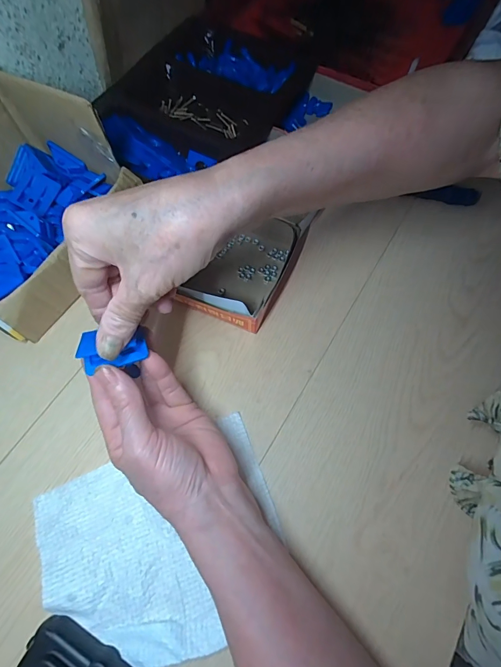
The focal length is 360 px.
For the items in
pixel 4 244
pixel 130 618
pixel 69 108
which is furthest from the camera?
pixel 4 244

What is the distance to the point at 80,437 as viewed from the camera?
329 mm

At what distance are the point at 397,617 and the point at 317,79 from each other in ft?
1.917

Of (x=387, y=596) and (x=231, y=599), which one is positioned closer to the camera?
(x=231, y=599)

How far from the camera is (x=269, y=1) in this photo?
1.779 feet

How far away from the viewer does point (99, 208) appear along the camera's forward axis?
0.203 metres

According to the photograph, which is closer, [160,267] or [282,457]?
[160,267]

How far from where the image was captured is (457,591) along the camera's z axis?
29.5 centimetres

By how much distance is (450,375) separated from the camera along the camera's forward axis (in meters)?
0.355

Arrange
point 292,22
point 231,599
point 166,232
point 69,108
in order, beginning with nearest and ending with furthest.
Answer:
point 166,232 → point 231,599 → point 69,108 → point 292,22

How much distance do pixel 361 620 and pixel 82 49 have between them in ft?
2.027

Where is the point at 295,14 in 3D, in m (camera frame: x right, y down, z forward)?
(0.068, -0.483, 0.551)

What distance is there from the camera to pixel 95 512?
12.06 inches

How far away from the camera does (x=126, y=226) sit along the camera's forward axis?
0.202 m

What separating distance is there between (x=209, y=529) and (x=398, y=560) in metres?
0.168

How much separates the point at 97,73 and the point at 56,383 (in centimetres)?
36.4

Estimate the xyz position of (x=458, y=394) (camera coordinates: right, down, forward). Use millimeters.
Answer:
(197, 58, 345)

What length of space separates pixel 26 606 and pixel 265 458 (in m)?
0.217

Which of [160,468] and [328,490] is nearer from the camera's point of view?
[160,468]

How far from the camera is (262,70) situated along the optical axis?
0.494 metres

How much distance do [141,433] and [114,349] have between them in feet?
0.197

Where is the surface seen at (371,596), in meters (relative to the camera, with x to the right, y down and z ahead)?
(0.096, 0.210, 0.290)

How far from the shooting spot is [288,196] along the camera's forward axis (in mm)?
219
